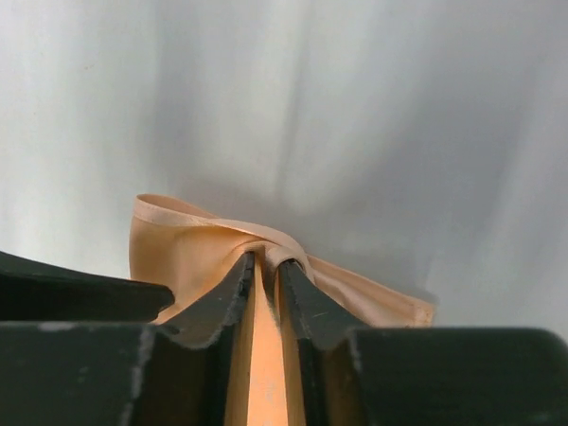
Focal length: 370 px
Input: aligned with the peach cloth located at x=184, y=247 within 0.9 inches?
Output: No
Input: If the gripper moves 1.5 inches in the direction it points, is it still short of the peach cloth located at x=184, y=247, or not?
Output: No
